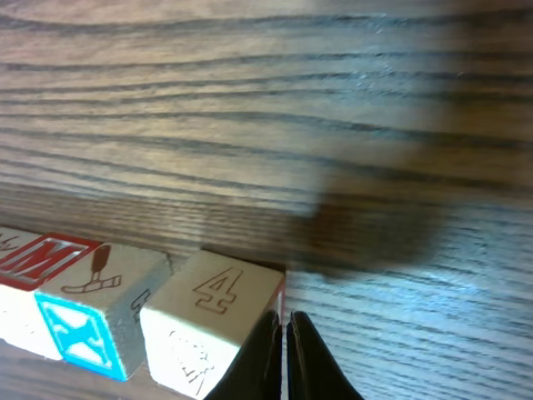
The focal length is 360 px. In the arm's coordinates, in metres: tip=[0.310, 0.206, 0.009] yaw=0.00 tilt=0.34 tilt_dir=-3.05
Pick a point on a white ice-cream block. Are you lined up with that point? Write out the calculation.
White ice-cream block: pixel (200, 315)
Spot straight below the gripper: (301, 287)
Gap right in the picture: about -0.021 m
Gap up in the picture: about 0.004 m
Picture right, in the arm's axes = (cos(yaw), sin(yaw)) = (cos(0.00), sin(0.00)) = (1.000, 0.000)
Picture up, in the arm's axes = (-sin(yaw), cos(yaw)) = (0.000, 1.000)
Move = gap right * picture right + gap up * picture up = -0.021 * (1.000, 0.000) + 0.004 * (0.000, 1.000) = (-0.021, 0.004) m
Target = tip + move = (0.310, 0.206) + (-0.021, 0.004) = (0.289, 0.210) m
Distance to move = sqrt((-0.021)^2 + 0.004^2) = 0.021 m
Lined up (within 0.02 m)? 0.021 >= 0.02, so no
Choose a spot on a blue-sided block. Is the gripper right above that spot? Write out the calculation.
Blue-sided block: pixel (77, 323)
Spot straight below the gripper: (301, 287)
Gap right in the picture: about -0.063 m
Gap up in the picture: about -0.009 m
Picture right, in the arm's axes = (cos(yaw), sin(yaw)) = (cos(0.00), sin(0.00)) = (1.000, 0.000)
Picture up, in the arm's axes = (-sin(yaw), cos(yaw)) = (0.000, 1.000)
Move = gap right * picture right + gap up * picture up = -0.063 * (1.000, 0.000) + (-0.009) * (0.000, 1.000) = (-0.063, -0.009) m
Target = tip + move = (0.310, 0.206) + (-0.063, -0.009) = (0.247, 0.197) m
Distance to move = sqrt((-0.063)^2 + (-0.009)^2) = 0.064 m
Lined up (within 0.02 m)? 0.064 >= 0.02, so no
